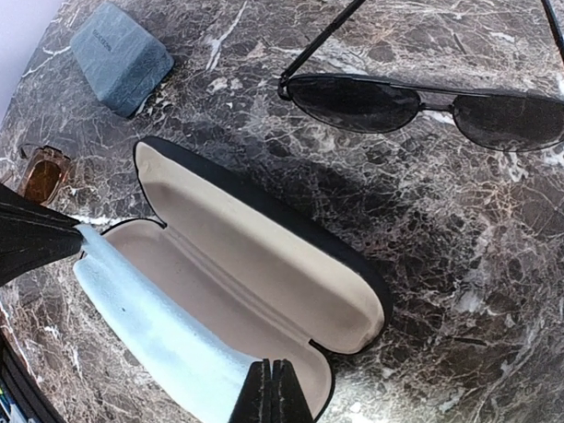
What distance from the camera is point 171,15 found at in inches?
9.77

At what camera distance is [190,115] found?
0.686 feet

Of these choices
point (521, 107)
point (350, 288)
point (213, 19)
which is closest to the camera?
point (350, 288)

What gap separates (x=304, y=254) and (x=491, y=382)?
11.6cm

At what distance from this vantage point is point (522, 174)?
0.421 ft

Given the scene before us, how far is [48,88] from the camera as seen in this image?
1.069ft

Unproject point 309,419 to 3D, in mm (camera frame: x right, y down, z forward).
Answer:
(7, 47, 61)

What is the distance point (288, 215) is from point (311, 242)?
0.014 metres

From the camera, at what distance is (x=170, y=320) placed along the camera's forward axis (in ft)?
0.371

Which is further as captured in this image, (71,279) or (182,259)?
(71,279)

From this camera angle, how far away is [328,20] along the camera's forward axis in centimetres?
18.5

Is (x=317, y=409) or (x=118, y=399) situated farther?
(x=118, y=399)

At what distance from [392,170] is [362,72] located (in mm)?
63

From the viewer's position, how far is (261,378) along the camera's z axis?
0.261ft

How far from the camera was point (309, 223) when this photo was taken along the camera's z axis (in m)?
0.114

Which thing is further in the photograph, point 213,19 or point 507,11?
point 213,19

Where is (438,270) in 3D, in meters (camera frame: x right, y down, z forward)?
(0.075, 0.028, 0.137)

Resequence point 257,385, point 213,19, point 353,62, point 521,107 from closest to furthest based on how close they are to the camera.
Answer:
point 257,385 → point 521,107 → point 353,62 → point 213,19

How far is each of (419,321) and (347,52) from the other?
157 millimetres

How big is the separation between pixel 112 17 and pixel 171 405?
33.0 cm

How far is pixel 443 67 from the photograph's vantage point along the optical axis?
15.2 centimetres

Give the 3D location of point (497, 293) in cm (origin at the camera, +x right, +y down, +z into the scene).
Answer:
(10.3, 3.9, 12.4)

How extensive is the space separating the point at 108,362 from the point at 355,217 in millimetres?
207
